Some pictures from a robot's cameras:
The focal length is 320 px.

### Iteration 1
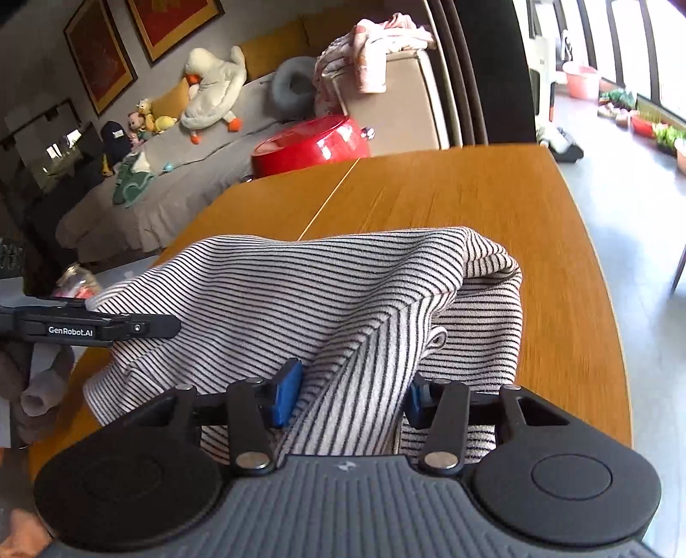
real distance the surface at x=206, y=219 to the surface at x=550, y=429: 52.4 cm
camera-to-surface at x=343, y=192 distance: 37.5 cm

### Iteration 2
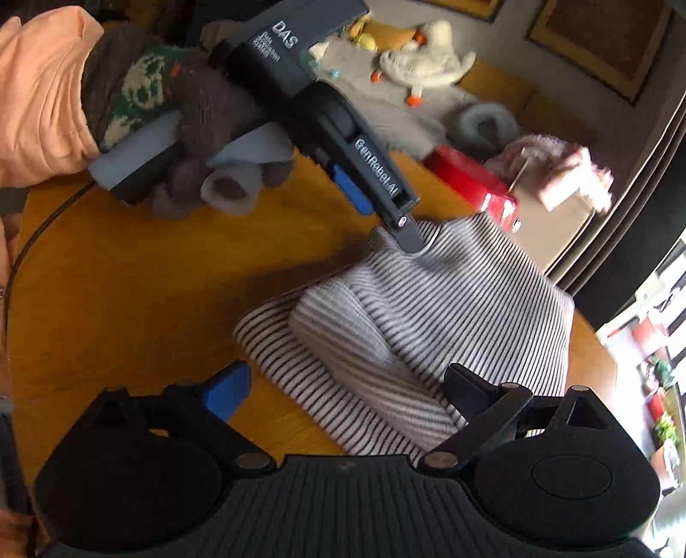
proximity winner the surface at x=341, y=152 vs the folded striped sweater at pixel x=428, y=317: the surface at x=341, y=152
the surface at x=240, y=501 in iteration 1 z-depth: 4.5 cm
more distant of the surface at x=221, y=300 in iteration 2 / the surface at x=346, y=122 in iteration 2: the surface at x=221, y=300 in iteration 2
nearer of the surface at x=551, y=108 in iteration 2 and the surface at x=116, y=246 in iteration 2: the surface at x=116, y=246 in iteration 2
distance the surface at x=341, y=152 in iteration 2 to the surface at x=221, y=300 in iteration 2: 11.2 cm
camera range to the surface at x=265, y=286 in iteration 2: 20.9 cm
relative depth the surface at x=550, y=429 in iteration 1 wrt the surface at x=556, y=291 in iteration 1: -11.7 cm
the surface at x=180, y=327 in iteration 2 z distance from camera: 16.2 cm
